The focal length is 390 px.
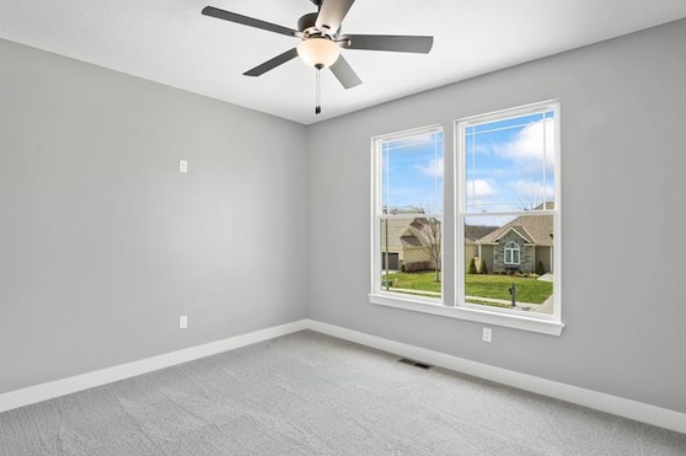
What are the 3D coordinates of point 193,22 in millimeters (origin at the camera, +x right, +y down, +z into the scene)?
(-990, -1358, 2546)

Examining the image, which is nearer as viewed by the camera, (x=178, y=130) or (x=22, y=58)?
(x=22, y=58)

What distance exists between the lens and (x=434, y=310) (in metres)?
3.71

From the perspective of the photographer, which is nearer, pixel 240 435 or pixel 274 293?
pixel 240 435

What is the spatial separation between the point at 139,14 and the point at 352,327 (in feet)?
11.5

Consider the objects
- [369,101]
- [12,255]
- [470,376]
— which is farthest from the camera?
[369,101]

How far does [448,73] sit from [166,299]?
329cm

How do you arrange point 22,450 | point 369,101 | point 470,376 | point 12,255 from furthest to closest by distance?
point 369,101 → point 470,376 → point 12,255 → point 22,450

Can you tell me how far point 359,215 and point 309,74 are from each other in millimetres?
1664

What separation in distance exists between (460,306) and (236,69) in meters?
2.90

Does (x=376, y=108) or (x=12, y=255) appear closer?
(x=12, y=255)

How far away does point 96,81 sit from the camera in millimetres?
3191

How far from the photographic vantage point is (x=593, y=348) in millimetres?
2823

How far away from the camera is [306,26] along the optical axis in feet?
7.03

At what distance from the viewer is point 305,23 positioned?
214 centimetres

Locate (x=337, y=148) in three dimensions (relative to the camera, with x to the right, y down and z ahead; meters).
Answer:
(-0.07, -0.96, 4.64)

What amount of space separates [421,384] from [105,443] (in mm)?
2285

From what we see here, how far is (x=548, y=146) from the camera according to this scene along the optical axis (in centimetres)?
314

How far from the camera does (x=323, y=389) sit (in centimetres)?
315

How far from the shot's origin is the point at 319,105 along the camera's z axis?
4055mm

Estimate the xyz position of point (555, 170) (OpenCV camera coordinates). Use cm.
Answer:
(169, -46, 309)

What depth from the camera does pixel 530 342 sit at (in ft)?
10.2

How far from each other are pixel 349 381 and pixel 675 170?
2.80 m
